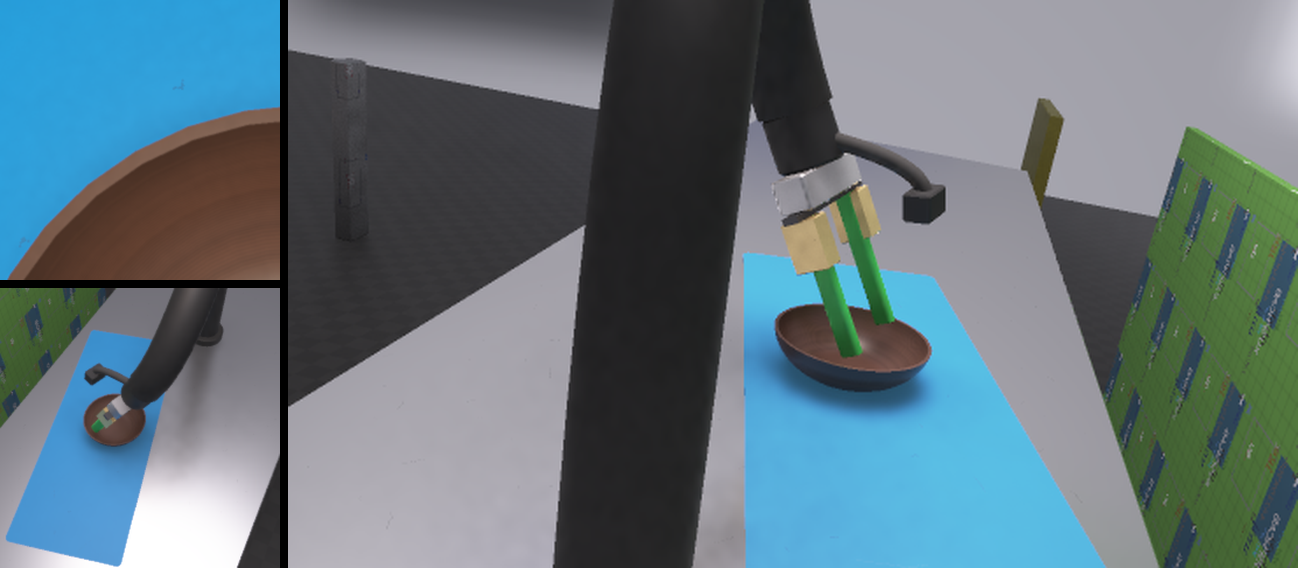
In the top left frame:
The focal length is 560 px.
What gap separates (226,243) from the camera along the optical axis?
0.135 metres

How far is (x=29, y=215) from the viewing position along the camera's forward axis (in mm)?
156

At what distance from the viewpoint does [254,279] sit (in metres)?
0.136

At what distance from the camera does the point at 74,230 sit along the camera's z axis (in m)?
0.117

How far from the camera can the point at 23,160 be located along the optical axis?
159 mm

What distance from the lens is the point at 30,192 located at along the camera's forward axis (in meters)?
0.157

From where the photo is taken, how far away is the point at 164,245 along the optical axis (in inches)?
5.23

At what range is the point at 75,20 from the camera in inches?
6.51

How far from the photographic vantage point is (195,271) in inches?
5.38
